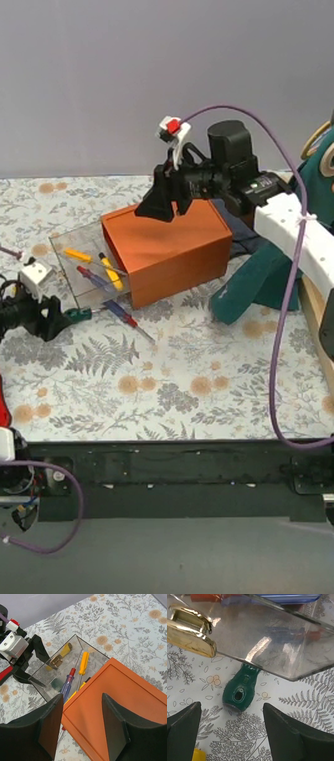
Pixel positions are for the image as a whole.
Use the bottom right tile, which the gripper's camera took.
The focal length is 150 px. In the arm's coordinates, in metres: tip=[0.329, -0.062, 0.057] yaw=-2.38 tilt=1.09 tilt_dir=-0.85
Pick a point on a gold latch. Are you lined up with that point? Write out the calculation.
Gold latch: pixel (185, 629)
Spot straight below the gripper: (231, 706)
Gap right in the picture ~ -0.029 m
Gap up in the picture ~ 0.029 m
Picture right, in the arm's axes = (cos(yaw), sin(yaw)) = (cos(-2.38), sin(-2.38)) = (-0.724, -0.690)
Picture up, in the arm's axes = (-sin(yaw), cos(yaw)) = (0.690, -0.724)
Move = gap right * picture right + gap up * picture up = -0.029 * (-0.724, -0.690) + 0.029 * (0.690, -0.724) = (0.041, -0.001) m
Target = tip + move = (0.329, -0.062) + (0.041, -0.001) = (0.370, -0.063) m
Length of the move = sqrt(0.041**2 + (-0.001)**2) = 0.041 m
Lined up (within 0.02 m)? 0.041 >= 0.02, so no
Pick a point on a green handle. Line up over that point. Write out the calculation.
Green handle: pixel (240, 690)
Spot straight below the gripper: (231, 706)
Gap right in the picture ~ 0.009 m
Gap up in the picture ~ 0.017 m
Picture right, in the arm's axes = (cos(yaw), sin(yaw)) = (cos(-2.38), sin(-2.38)) = (-0.724, -0.690)
Picture up, in the arm's axes = (-sin(yaw), cos(yaw)) = (0.690, -0.724)
Move = gap right * picture right + gap up * picture up = 0.009 * (-0.724, -0.690) + 0.017 * (0.690, -0.724) = (0.005, -0.019) m
Target = tip + move = (0.329, -0.062) + (0.005, -0.019) = (0.334, -0.081) m
Length of the move = sqrt(0.005**2 + (-0.019)**2) = 0.01965 m
Lined up already (within 0.02 m)? 0.01965 < 0.02, so yes
